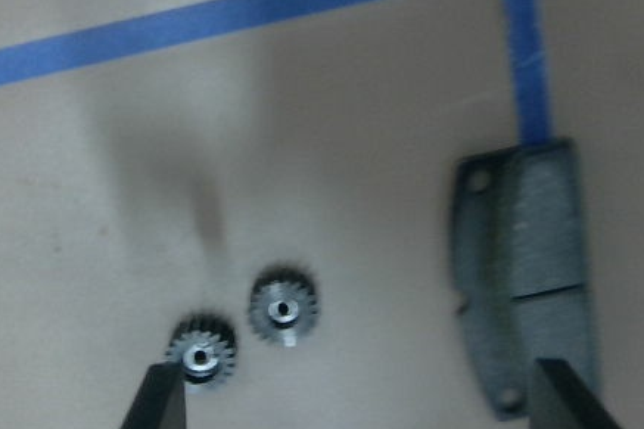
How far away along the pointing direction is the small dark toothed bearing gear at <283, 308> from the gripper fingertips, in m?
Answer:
0.046 m
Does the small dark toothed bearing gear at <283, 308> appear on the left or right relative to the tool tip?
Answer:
Left
